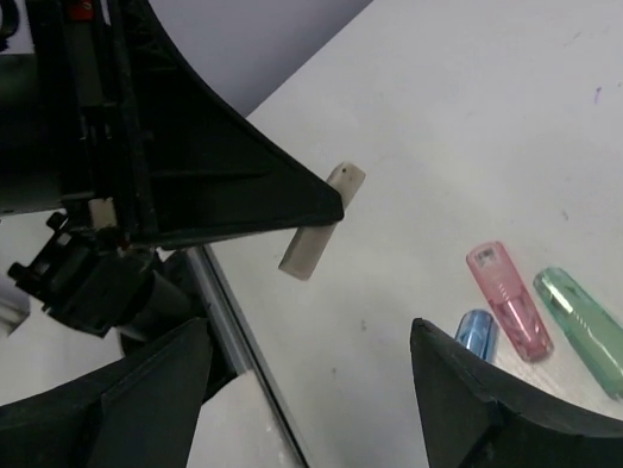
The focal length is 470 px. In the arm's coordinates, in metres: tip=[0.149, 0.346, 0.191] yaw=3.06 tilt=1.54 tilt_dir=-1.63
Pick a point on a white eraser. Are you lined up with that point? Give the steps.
White eraser: at (304, 251)
Where the gripper would land if lowered vertically: (474, 464)
Gap right in the image ≈ -0.019 m
Gap up in the image ≈ 0.058 m
Image right, in the arm's axes = (cos(yaw), sin(yaw)) = (cos(3.06), sin(3.06)) = (-0.997, 0.082)
Image up, in the arm's axes = (-sin(yaw), cos(yaw)) = (-0.082, -0.997)
Move = gap right × image right + gap up × image up = -0.019 × (-0.997, 0.082) + 0.058 × (-0.082, -0.997) = (0.014, -0.059) m
Goal = tip + move = (0.149, 0.346) + (0.014, -0.059) = (0.163, 0.287) m
Distance to move = √(0.014² + (-0.059)²) = 0.061 m
Lined up (within 0.02 m)? 0.061 ≥ 0.02, so no
